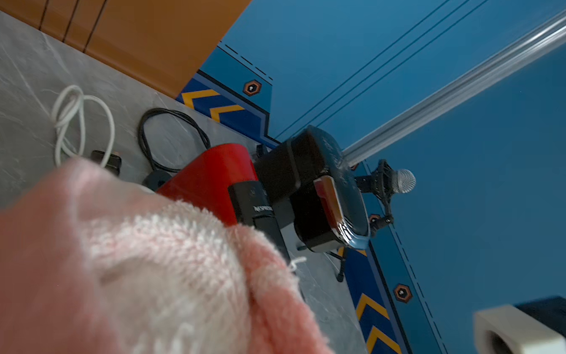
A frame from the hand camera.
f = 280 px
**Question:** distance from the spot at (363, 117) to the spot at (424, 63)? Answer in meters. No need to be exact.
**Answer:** 0.19 m

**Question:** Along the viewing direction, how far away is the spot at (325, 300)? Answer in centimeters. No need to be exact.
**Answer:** 70 cm

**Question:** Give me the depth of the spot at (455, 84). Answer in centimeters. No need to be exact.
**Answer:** 84 cm

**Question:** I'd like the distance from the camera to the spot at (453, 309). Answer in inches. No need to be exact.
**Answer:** 29 in

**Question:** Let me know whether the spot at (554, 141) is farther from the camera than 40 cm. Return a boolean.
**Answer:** true

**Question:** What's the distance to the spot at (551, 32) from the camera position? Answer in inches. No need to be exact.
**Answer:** 29 in

